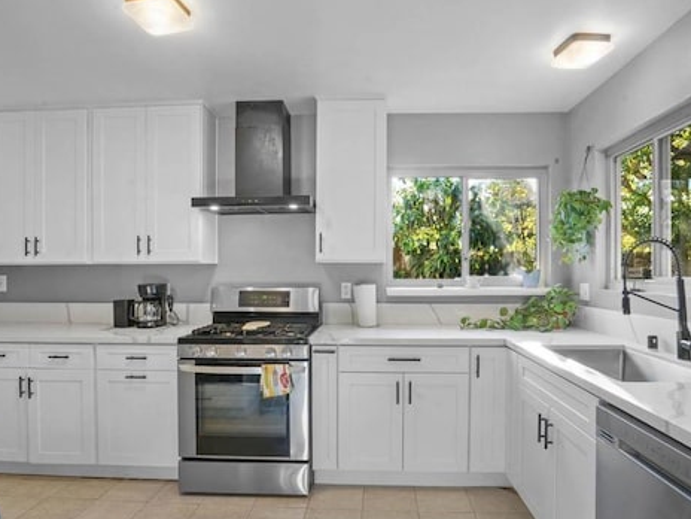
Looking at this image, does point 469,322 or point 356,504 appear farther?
point 469,322

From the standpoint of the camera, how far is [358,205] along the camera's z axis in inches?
127

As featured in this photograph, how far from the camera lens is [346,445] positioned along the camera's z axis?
282cm

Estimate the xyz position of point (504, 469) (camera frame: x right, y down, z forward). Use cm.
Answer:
(92, 121, 275)

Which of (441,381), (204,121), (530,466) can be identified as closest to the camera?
(530,466)

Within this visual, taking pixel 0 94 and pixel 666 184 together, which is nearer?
pixel 666 184

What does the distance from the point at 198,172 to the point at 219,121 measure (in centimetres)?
53

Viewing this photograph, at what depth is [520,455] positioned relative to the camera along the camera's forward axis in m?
2.52

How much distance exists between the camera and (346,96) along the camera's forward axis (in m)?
3.22

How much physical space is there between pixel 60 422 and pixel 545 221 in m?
3.45

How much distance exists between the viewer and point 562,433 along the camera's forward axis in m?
1.95

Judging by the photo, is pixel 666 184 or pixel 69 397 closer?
pixel 666 184

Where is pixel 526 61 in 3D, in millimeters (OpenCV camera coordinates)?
(985, -1068, 2682)

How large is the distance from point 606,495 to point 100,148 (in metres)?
3.45

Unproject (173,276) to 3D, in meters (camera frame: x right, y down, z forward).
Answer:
(-1.25, 0.13, 3.61)

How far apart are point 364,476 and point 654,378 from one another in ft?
5.38

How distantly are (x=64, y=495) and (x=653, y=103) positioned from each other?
149 inches

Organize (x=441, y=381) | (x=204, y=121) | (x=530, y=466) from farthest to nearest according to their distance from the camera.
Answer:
1. (x=204, y=121)
2. (x=441, y=381)
3. (x=530, y=466)

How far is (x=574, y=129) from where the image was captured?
334 centimetres

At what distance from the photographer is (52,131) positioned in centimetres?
342

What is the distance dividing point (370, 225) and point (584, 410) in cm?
182

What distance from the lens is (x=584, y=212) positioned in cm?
280

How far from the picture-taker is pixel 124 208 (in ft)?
11.1
